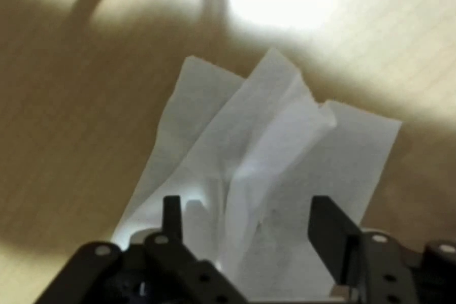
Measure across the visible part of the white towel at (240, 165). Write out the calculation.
Physical span ≈ 11.7 cm
Endpoints: (159, 132), (362, 216)
Span in the image = √((362 − 159)² + (216 − 132)²) = 220 px
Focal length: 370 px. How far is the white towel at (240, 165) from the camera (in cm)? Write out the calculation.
Depth = focal length × physical span / span in the image = 370 × 11.7 / 220 = 19.7 cm
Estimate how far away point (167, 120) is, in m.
0.205
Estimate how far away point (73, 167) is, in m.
0.227
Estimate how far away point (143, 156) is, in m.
0.214
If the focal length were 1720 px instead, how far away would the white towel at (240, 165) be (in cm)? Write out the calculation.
Depth = focal length × physical span / span in the image = 1720 × 11.7 / 220 = 91.5 cm
